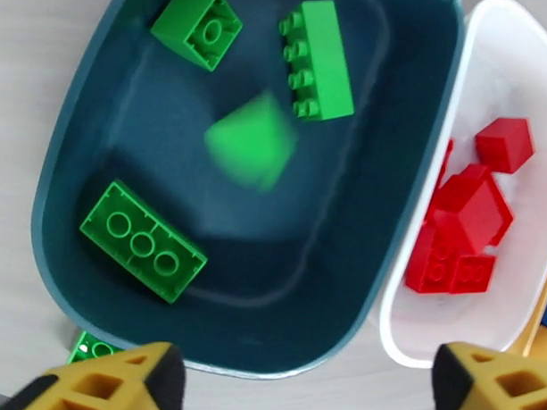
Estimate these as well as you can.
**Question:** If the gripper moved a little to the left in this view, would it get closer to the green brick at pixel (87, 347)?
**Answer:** Yes.

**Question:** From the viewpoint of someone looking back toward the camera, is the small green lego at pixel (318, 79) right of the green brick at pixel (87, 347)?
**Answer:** No.

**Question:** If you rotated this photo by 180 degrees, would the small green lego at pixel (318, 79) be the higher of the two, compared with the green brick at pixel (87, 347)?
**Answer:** No.

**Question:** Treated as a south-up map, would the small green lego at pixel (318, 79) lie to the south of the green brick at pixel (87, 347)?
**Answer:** Yes.

